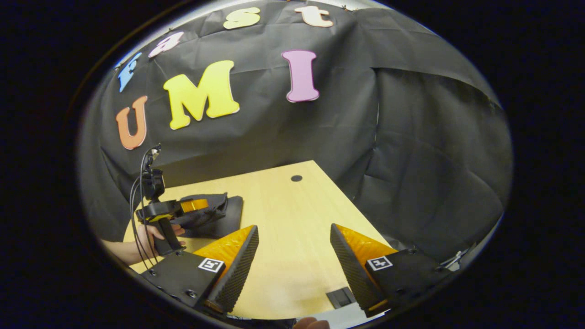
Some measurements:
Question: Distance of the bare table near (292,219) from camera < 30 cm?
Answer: Nope.

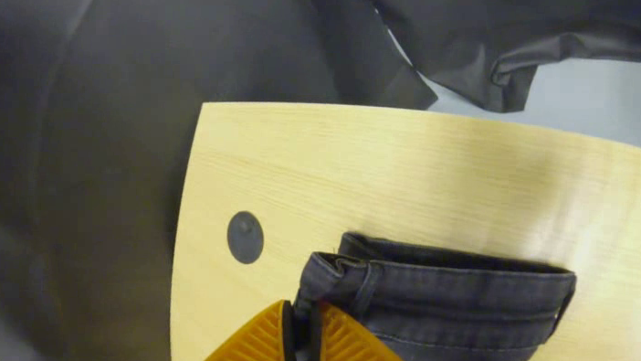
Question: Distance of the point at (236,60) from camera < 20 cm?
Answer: Nope.

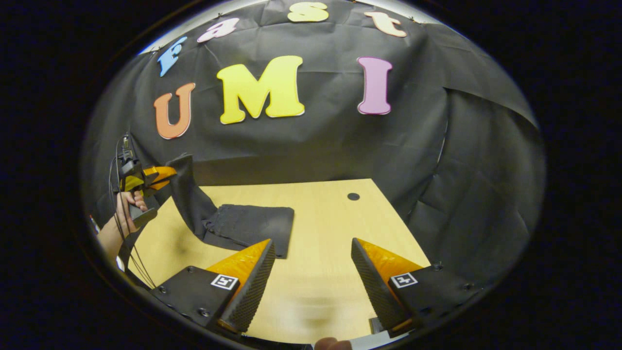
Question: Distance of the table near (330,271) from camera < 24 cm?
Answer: Nope.

